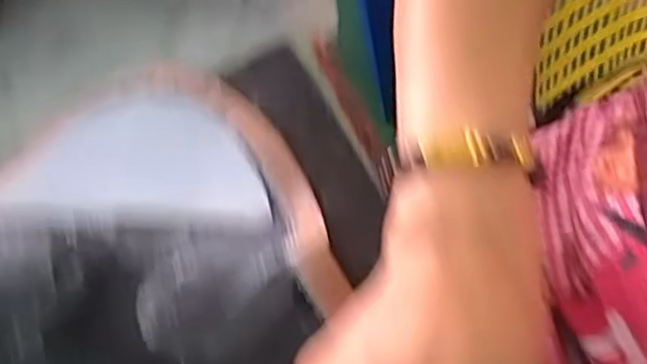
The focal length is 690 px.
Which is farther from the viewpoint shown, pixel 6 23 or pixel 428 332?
pixel 6 23

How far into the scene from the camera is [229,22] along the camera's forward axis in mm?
425

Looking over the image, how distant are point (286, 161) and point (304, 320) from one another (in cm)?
9.4

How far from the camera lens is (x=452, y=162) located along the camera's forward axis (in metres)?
0.24

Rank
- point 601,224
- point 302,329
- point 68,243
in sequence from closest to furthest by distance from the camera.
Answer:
point 302,329, point 68,243, point 601,224

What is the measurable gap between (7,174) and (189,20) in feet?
0.47

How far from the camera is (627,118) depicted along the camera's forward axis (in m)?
0.43

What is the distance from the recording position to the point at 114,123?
1.235 feet

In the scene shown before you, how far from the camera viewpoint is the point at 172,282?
32.2cm

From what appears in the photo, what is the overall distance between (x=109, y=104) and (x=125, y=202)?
6.3 centimetres

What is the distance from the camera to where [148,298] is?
1.043 ft

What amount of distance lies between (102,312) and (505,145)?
19.1cm

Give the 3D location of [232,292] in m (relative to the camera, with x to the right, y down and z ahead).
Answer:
(-0.041, 0.050, 0.310)

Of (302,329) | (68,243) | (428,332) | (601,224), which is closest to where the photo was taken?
(428,332)

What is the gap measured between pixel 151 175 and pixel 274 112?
0.07 meters

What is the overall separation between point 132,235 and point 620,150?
0.27 meters

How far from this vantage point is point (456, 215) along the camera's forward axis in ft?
0.78

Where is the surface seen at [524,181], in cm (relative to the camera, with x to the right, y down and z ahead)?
(6.9, 0.0, 23.8)

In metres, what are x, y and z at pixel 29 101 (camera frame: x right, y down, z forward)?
(-0.167, -0.046, 0.390)

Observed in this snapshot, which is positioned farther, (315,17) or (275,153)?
(315,17)

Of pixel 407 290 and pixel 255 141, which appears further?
pixel 255 141

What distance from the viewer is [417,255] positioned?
23.6 centimetres

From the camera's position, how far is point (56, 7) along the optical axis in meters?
0.42
